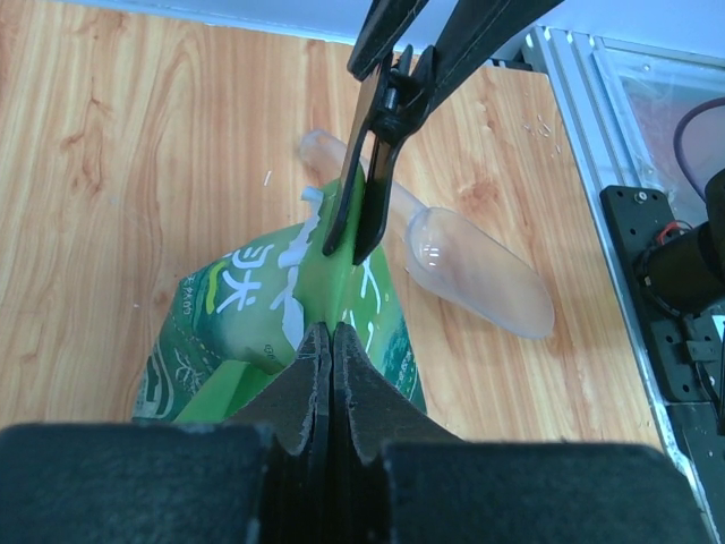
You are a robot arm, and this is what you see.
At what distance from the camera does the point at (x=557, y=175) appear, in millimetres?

474

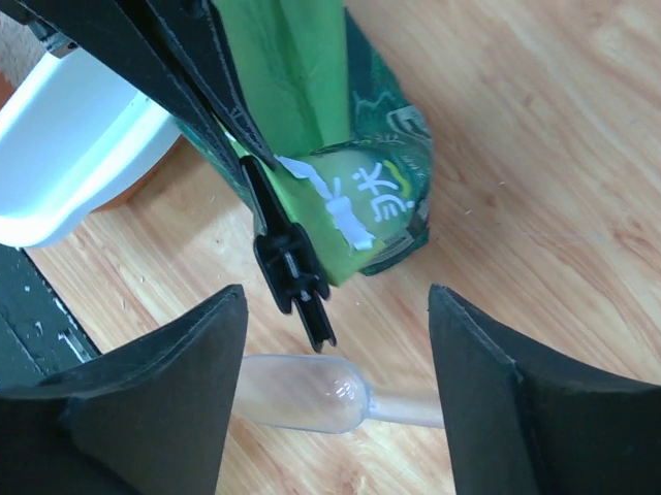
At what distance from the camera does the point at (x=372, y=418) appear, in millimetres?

381

